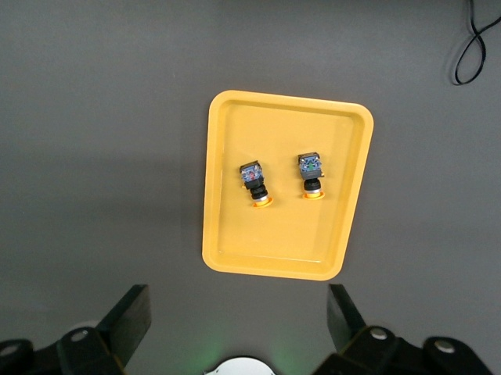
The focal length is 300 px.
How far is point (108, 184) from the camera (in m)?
0.555
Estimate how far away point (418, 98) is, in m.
0.495
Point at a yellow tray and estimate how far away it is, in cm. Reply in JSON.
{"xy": [228, 235], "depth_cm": 58.5}
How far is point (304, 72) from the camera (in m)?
0.486
